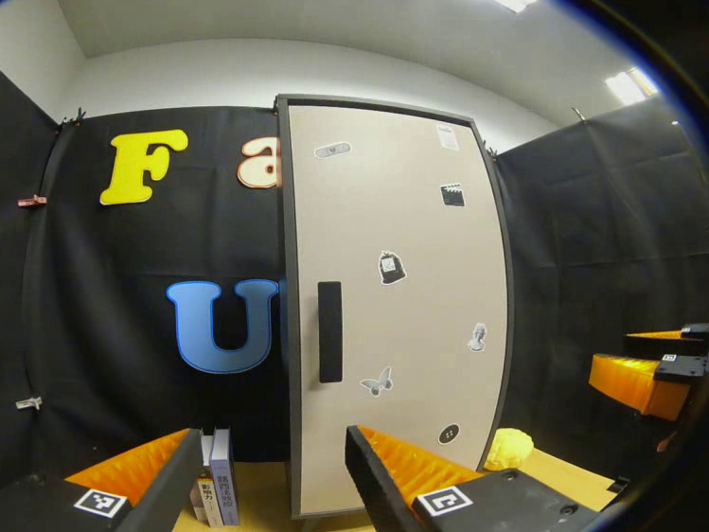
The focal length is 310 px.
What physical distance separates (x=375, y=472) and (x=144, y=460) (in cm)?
10.1

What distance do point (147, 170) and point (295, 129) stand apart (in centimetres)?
66.4

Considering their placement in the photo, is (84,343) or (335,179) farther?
(84,343)

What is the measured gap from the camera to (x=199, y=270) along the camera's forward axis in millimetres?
782

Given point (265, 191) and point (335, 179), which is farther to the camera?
point (265, 191)

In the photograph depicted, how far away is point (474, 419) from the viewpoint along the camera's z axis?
43.8 centimetres

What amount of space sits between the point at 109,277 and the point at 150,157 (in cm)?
47.8

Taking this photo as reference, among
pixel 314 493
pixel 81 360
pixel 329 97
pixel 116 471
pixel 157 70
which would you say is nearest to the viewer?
pixel 116 471

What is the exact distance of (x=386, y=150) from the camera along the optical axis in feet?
1.487

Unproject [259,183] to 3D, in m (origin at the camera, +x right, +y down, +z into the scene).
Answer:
(-0.293, -0.312, 0.917)

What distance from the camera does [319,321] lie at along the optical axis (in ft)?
1.213

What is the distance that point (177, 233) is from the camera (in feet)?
2.546

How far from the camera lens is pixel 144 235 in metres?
0.733

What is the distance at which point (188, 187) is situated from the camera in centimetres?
81.9

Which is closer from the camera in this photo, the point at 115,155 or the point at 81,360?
the point at 81,360

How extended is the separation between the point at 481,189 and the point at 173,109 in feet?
3.505

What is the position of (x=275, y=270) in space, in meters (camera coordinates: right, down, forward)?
(-0.227, 0.013, 0.859)

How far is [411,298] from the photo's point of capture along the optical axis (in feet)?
1.400

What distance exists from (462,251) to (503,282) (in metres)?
0.100

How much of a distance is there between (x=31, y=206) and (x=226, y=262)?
0.712 metres

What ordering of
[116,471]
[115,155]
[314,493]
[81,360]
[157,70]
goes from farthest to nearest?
[157,70], [115,155], [81,360], [314,493], [116,471]

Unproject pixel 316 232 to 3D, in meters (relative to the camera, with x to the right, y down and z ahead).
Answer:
(-0.051, -0.053, 0.412)

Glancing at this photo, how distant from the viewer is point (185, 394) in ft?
2.303
